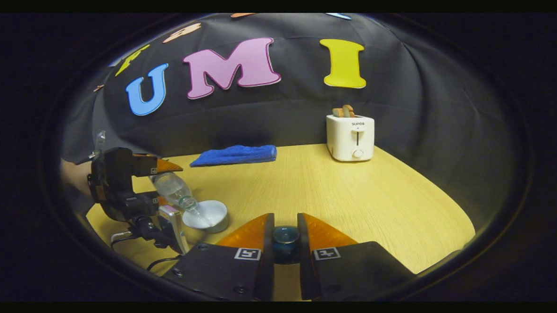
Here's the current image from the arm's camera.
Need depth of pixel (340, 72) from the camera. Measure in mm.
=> approximately 393 mm
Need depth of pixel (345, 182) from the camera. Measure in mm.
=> approximately 296 mm
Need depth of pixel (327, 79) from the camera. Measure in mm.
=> approximately 419 mm
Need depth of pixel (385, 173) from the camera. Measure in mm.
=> approximately 304 mm
